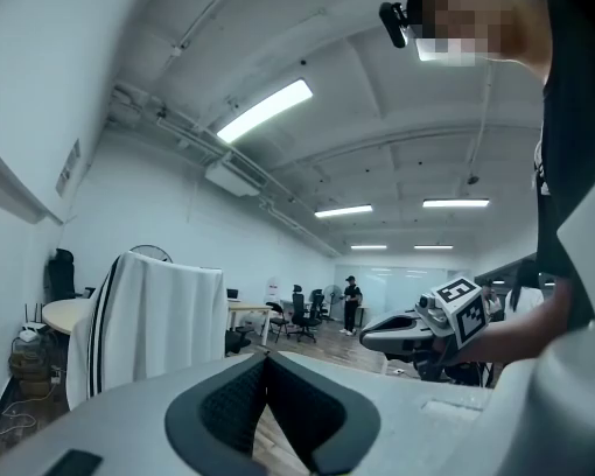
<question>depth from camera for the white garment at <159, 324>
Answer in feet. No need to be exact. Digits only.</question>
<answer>1</answer>
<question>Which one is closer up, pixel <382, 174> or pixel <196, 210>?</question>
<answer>pixel <196, 210></answer>
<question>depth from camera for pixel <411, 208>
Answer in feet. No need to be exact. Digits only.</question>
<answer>16</answer>
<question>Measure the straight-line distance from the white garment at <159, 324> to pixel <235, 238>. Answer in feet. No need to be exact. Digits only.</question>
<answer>11</answer>
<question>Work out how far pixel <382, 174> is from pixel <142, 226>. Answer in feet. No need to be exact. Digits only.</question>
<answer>15</answer>
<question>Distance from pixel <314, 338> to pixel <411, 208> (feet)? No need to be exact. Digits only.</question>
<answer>15</answer>
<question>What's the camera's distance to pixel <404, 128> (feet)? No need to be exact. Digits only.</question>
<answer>8</answer>
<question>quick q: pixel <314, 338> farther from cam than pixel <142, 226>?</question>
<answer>yes</answer>
